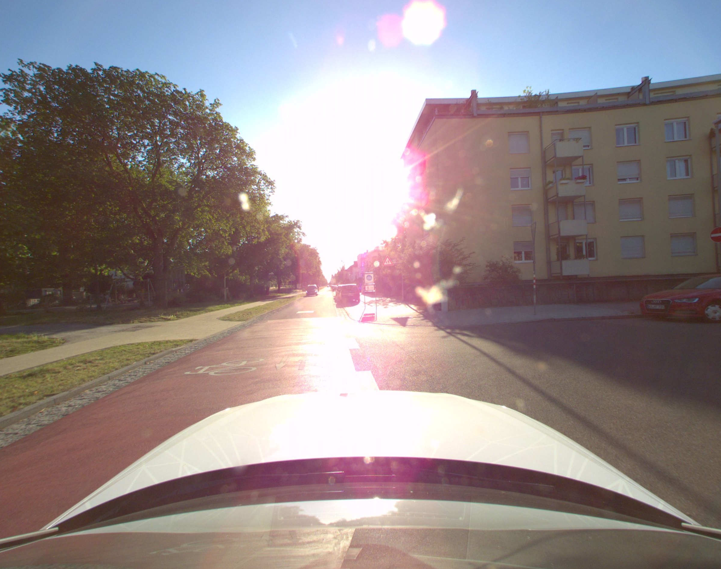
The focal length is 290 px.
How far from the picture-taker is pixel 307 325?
11404 millimetres

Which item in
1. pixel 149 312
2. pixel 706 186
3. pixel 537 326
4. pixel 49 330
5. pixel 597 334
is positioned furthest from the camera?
pixel 706 186

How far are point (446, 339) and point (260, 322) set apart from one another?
365 inches

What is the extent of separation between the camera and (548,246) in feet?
71.2

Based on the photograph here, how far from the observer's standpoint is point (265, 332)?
32.7 feet

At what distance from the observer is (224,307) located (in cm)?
2250

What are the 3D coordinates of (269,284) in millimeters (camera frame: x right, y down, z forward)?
(-14570, 1, 46654)

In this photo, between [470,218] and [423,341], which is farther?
[470,218]

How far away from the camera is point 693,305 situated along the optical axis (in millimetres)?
8578

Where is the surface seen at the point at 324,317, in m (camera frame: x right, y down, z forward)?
(-1.81, 1.61, 14.54)

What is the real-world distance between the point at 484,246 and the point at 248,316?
1711 centimetres

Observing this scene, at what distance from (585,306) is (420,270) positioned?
9.06m

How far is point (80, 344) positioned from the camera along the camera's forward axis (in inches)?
346

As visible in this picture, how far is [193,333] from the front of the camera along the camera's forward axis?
1064cm

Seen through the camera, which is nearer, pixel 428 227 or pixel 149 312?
pixel 149 312

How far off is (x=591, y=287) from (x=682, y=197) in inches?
608

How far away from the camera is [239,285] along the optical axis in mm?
35434

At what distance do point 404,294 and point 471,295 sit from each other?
11157mm

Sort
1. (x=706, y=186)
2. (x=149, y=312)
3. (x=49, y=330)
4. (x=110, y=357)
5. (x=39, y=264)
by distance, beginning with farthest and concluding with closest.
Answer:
(x=39, y=264) → (x=706, y=186) → (x=149, y=312) → (x=49, y=330) → (x=110, y=357)

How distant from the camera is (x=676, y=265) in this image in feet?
69.1

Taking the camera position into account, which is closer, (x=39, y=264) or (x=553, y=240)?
(x=553, y=240)

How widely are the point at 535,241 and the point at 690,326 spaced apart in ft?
49.6

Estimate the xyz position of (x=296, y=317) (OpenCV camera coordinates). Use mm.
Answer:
(-3302, 1671, 15134)
